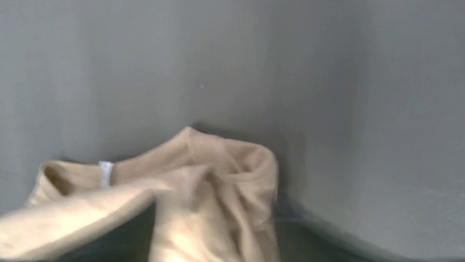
If every pixel's x were replaced by width minus x, which side would the white label at (106, 166) land on, left or right?
Options: left | right
=> right
If the camera pans left, does the white label at (106, 166) leave the frame earlier or later than whatever is at the centre right now?
Options: later | earlier
=> later
